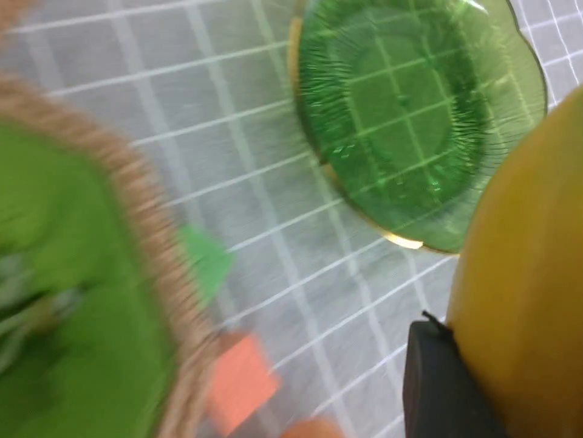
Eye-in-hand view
Point (283, 38) — depth?
15.7 inches
How far is point (512, 190) away from point (149, 66)?
11.7 inches
Farther one, point (495, 252) or point (149, 66)?
point (149, 66)
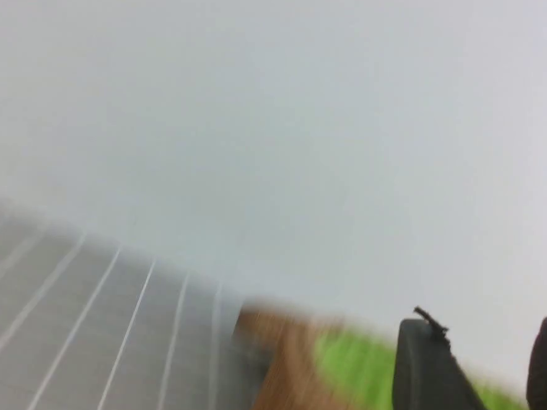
Point (437, 124) — depth?
21.5 inches
How far is point (38, 195) away from point (98, 375)?
9.2 inches
